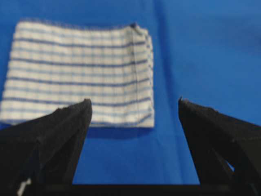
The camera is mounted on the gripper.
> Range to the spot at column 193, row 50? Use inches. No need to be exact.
That's 14 in.
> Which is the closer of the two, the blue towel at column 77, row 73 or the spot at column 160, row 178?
Looks like the spot at column 160, row 178.
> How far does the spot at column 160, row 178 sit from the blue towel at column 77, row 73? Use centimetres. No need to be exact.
Close to 16 cm.
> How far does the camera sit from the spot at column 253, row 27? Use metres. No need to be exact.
Looks like 0.38 m.
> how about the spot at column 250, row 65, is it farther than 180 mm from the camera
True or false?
true
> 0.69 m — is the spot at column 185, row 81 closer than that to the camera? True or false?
true
